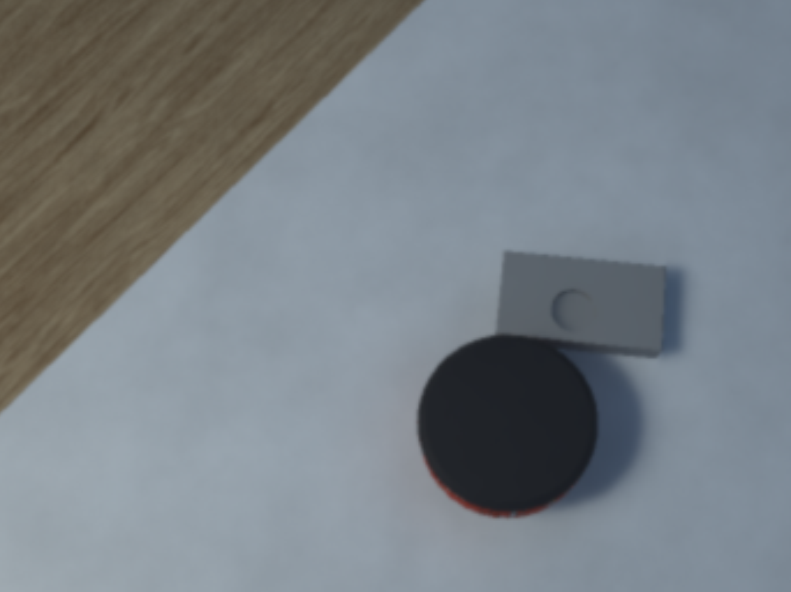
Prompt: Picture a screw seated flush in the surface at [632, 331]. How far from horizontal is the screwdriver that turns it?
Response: 90 deg

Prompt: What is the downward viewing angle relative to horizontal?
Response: 69 deg

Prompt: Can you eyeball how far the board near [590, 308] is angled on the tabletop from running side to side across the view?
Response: 7 deg

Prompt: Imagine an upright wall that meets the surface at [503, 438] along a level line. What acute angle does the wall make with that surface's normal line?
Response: 0 deg

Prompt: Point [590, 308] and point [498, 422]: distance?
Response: 0.084 m

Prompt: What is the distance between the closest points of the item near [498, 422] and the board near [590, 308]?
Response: 0.005 m

